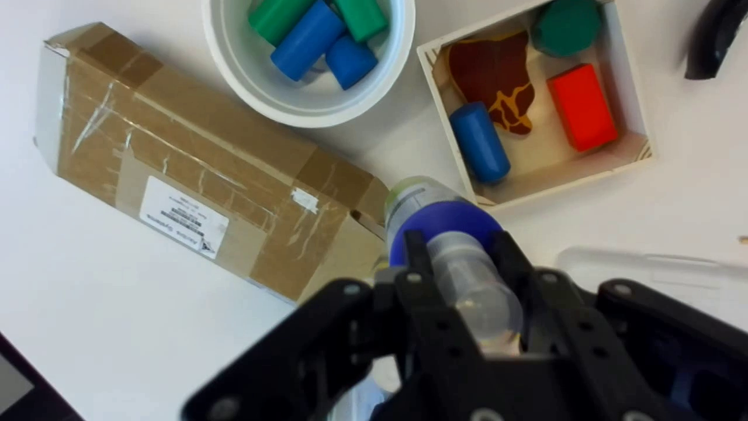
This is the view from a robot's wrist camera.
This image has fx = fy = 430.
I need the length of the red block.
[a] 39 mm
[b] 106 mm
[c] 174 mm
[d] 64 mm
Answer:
[d] 64 mm
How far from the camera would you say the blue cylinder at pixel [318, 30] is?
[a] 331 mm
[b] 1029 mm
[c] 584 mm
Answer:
[a] 331 mm
